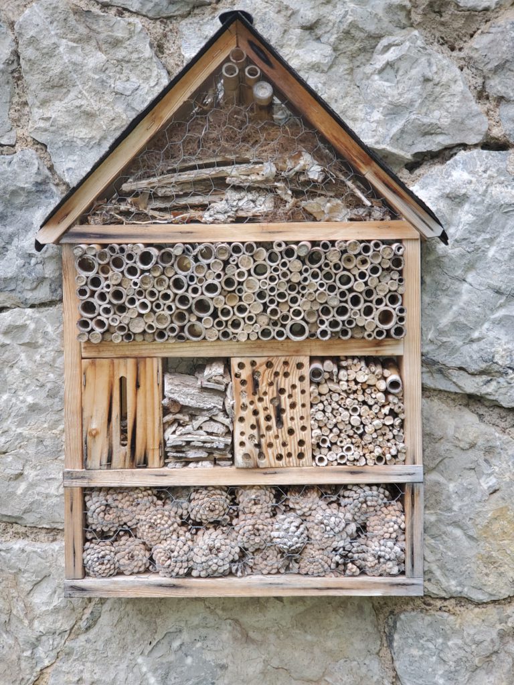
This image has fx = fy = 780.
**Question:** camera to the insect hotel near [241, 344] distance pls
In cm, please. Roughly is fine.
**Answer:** The depth is 91 cm.

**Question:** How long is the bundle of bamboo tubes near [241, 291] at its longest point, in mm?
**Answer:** 375 mm, roughly.

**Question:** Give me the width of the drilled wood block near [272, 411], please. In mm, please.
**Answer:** Probably around 86 mm.

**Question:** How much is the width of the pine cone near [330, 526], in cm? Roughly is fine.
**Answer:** I'd put it at 6 cm.

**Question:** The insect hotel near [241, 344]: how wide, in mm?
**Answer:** The insect hotel near [241, 344]: about 413 mm.

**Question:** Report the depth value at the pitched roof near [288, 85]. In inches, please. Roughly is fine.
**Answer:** Depth: 34 in.

